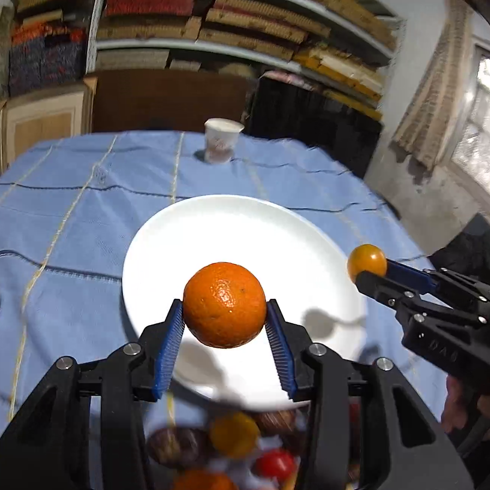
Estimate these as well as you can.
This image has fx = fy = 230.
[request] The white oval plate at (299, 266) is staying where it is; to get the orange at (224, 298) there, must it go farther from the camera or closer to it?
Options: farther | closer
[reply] farther
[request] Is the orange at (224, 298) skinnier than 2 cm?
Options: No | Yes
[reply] No
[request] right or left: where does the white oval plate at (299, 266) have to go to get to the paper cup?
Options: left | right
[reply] left
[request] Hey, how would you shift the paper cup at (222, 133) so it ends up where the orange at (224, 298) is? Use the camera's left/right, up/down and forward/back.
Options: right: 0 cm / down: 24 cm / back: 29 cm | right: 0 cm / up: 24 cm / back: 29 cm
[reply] right: 0 cm / down: 24 cm / back: 29 cm
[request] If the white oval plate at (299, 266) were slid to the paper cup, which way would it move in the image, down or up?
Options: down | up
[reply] up
